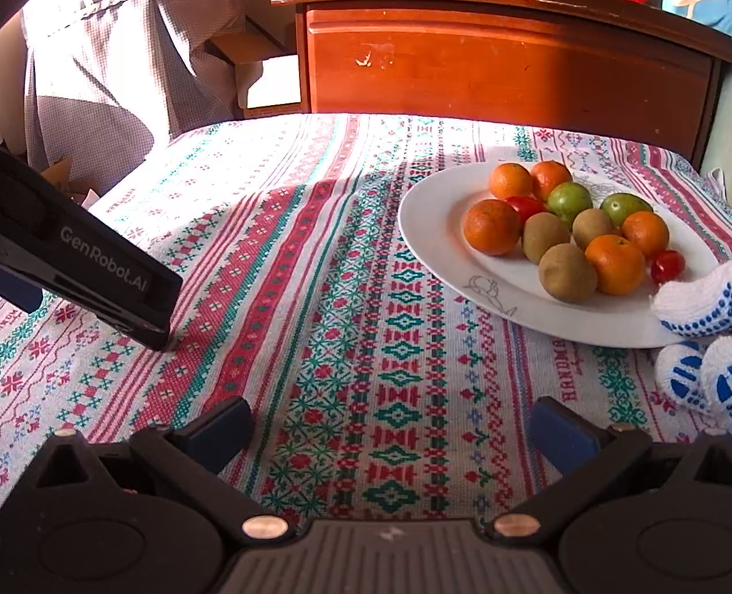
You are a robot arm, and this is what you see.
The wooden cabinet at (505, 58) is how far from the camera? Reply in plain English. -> Depth: 357 mm.
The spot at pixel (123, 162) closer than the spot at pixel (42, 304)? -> No
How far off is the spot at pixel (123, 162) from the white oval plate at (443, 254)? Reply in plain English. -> Roughly 546 mm.
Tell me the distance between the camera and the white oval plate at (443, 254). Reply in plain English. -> The white oval plate at (443, 254) sits about 213 mm away.
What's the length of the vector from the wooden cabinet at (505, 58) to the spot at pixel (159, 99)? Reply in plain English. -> roughly 441 mm
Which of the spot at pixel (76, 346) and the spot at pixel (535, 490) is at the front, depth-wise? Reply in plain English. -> The spot at pixel (535, 490) is closer.
